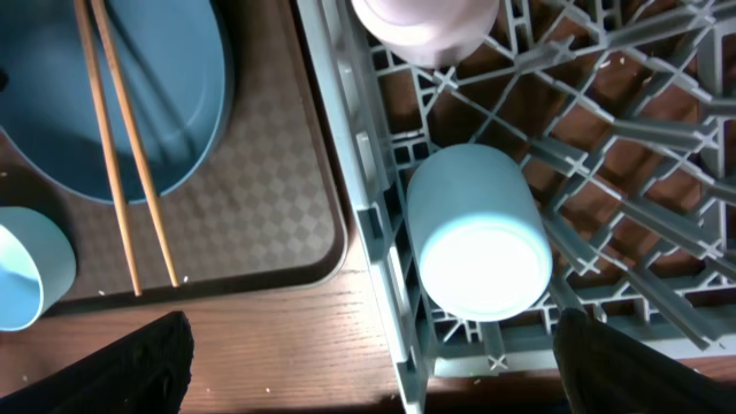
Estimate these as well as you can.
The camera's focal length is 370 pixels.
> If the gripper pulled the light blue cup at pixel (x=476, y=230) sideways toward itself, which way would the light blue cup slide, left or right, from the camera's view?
left
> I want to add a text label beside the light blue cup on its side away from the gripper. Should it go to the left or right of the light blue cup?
right
